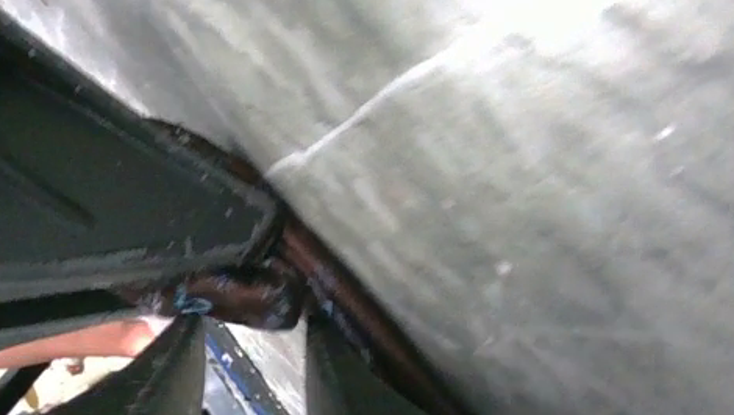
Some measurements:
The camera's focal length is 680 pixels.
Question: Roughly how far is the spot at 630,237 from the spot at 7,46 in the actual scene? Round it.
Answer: approx 0.12 m

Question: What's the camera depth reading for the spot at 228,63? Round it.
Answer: That's 0.12 m.

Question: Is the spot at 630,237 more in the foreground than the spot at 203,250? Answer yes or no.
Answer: yes

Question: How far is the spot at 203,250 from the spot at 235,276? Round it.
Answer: Roughly 0.01 m.

